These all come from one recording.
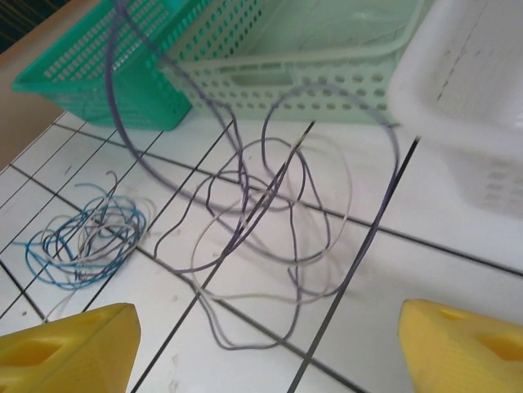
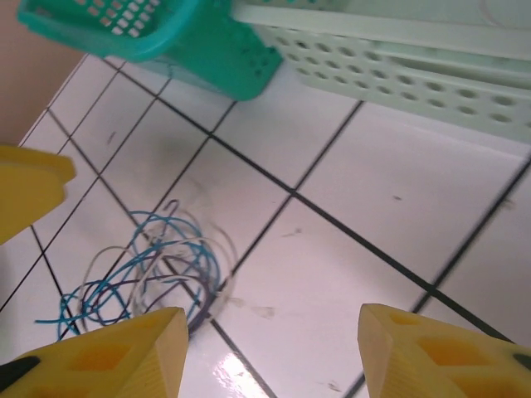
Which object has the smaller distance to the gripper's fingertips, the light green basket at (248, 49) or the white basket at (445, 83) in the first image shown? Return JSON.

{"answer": "white basket"}

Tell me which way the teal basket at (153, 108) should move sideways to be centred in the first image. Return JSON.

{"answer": "right"}

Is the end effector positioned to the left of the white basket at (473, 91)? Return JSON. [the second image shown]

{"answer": true}

